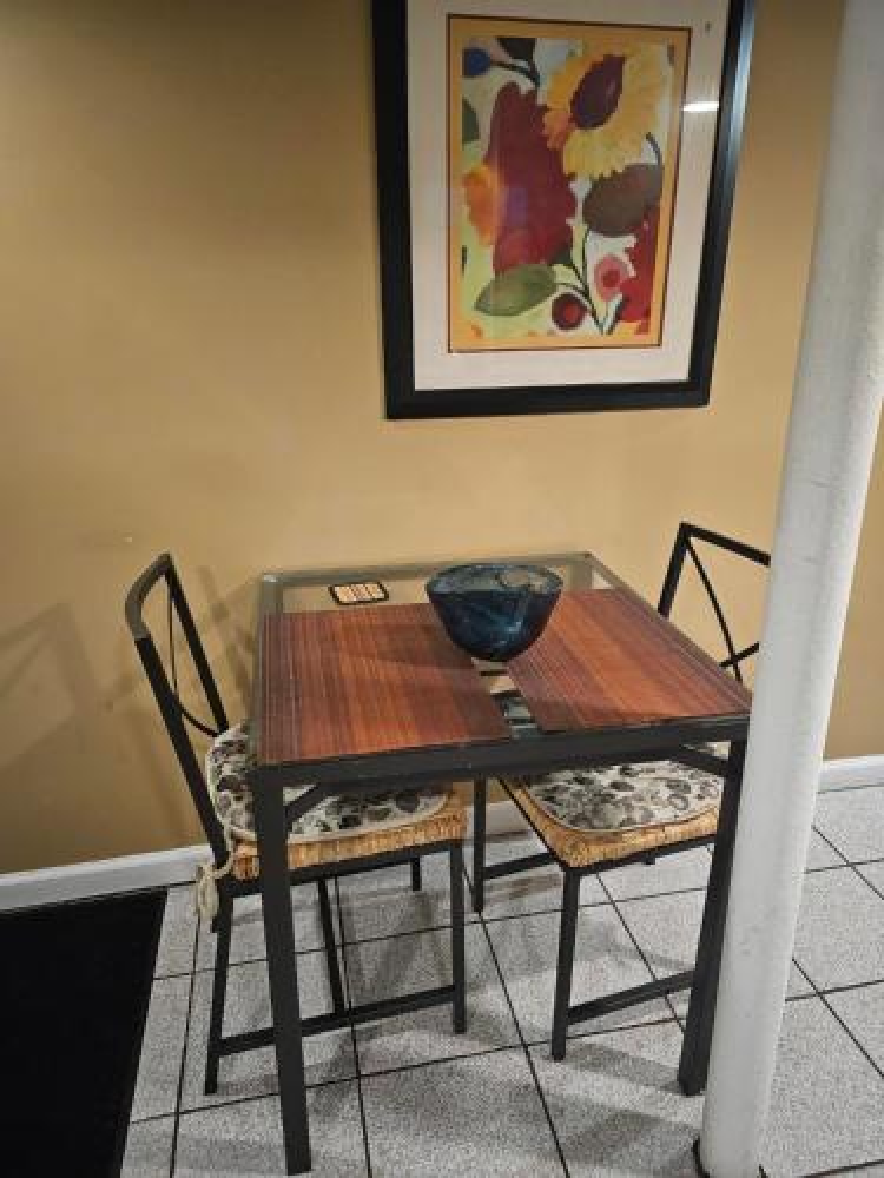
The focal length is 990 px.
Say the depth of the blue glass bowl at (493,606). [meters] 1.60 metres
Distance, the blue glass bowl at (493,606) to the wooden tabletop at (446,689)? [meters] 0.15 metres
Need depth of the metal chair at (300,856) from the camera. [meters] 1.63 metres
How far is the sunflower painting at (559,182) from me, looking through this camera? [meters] 1.92 metres
